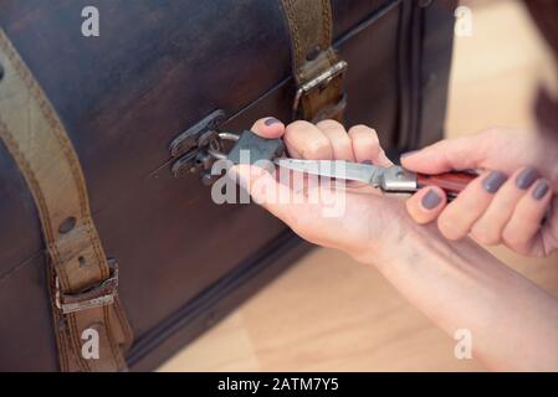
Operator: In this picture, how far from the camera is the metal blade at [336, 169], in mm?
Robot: 755
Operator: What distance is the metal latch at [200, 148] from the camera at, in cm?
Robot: 80.6
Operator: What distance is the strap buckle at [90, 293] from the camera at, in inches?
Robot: 31.2
